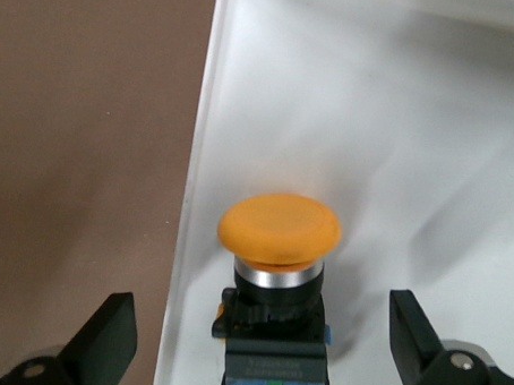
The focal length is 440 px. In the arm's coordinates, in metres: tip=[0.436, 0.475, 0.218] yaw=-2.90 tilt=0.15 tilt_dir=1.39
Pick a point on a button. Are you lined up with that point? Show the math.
Button: at (279, 265)
Where the gripper would land: (262, 299)
Error right in the picture ≈ 0.008 m
Error up in the picture ≈ 0.019 m
Picture right, in the arm's axes = (cos(yaw), sin(yaw)) = (cos(-2.90), sin(-2.90)) = (-0.971, -0.239)
Picture up, in the arm's axes = (-sin(yaw), cos(yaw)) = (0.239, -0.971)
Move = error right × picture right + error up × picture up = 0.008 × (-0.971, -0.239) + 0.019 × (0.239, -0.971) = (-0.003, -0.020) m
Goal = tip + move = (0.436, 0.475) + (-0.003, -0.020) = (0.433, 0.455) m
Distance to move = √((-0.003)² + (-0.020)²) = 0.02022 m
Lined up (within 0.02 m)? 0.02022 ≥ 0.02, so no
